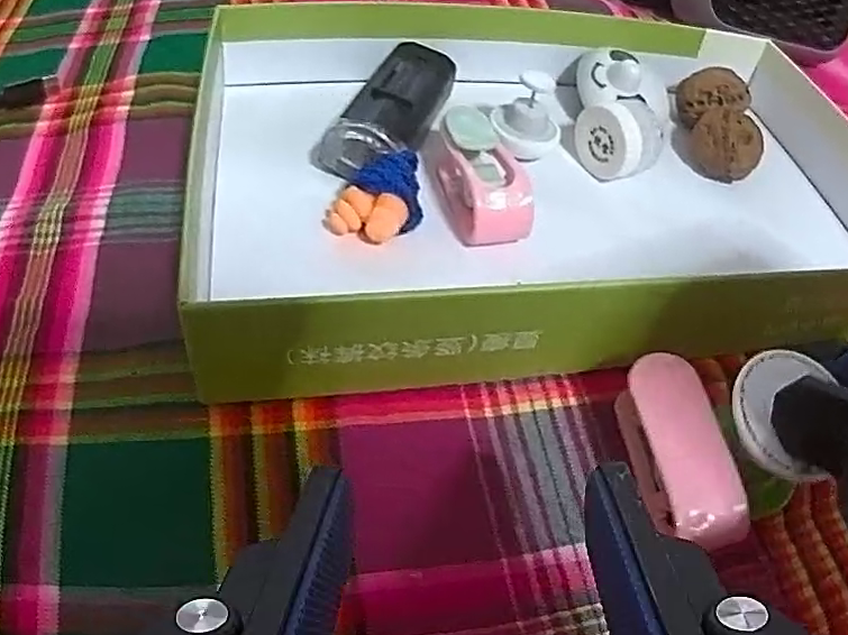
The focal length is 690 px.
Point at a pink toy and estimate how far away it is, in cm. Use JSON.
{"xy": [486, 190], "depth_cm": 19.3}
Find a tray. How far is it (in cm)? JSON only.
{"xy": [470, 347], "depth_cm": 15.8}
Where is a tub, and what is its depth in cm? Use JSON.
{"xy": [762, 386], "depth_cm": 14.6}
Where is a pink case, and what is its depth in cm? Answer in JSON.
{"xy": [683, 453], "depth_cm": 14.5}
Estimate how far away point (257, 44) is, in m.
0.23
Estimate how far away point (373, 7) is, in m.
0.23
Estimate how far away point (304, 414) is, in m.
0.16
